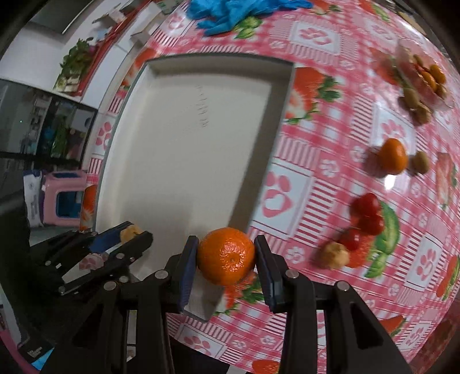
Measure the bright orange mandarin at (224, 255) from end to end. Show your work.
Physical span ≈ 3.5 cm
Edges: (203, 237), (247, 274)
Apparent span = √((247 − 203)² + (274 − 237)²) = 57 px
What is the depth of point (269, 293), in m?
0.070
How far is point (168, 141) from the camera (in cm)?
20.4
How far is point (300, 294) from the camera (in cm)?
6.0
